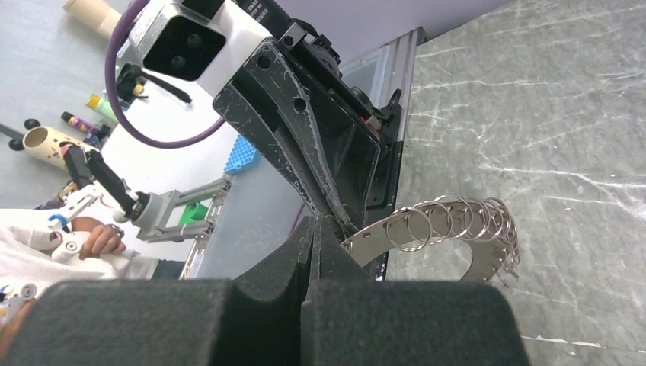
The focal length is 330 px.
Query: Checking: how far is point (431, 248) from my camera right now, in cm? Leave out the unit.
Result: 40.6
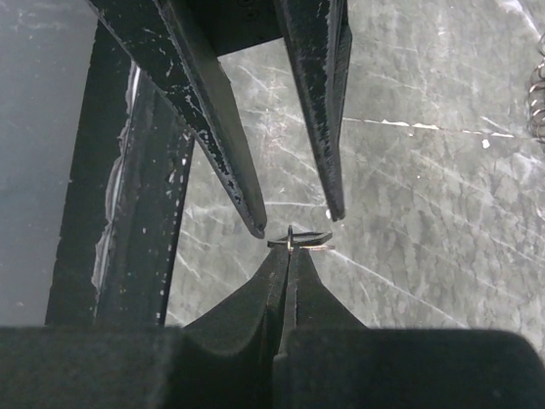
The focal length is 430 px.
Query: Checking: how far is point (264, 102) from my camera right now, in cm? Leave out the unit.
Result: 38.9
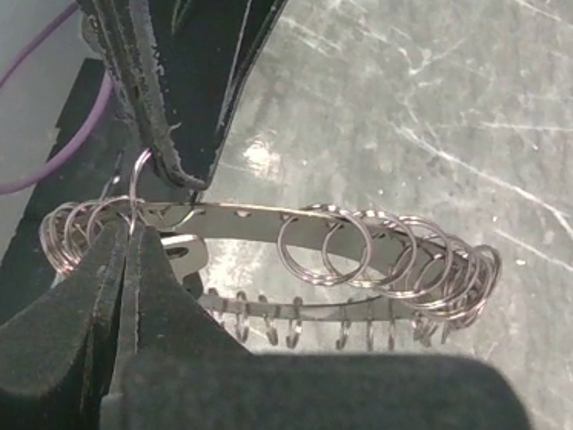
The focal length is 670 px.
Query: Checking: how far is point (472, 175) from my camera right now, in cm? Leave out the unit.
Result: 45.4
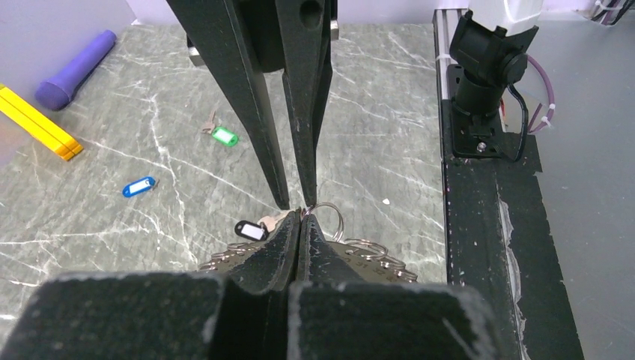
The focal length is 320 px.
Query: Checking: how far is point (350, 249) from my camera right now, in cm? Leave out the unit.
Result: 39.1
